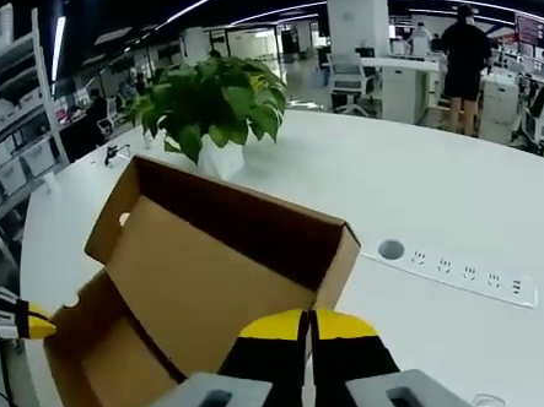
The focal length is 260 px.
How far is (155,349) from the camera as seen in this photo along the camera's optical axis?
0.916 feet

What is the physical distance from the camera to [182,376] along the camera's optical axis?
0.25 meters

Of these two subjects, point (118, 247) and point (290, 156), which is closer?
point (118, 247)

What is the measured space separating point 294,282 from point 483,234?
36.8cm

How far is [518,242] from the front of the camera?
0.933 feet

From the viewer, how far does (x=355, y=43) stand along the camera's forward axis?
14.157ft

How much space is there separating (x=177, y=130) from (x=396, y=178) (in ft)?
1.57

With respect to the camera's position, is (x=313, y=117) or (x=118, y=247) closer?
(x=118, y=247)

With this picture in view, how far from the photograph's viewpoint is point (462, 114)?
6.151 feet

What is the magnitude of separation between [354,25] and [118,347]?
568.8 cm

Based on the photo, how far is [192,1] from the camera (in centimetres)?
411.7

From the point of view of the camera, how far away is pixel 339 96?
3191 mm

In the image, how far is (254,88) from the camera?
0.52 metres

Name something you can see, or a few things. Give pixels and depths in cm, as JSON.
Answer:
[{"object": "socket strip", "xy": [461, 270], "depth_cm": 28.8}]

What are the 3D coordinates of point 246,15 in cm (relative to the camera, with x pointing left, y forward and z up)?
(78.6, 499.4, 448.1)

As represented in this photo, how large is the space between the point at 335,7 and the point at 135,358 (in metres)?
5.89

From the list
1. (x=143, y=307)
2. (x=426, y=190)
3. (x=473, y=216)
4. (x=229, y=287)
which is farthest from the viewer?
(x=426, y=190)

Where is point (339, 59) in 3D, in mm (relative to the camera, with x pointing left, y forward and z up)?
(-786, 2767, 1794)
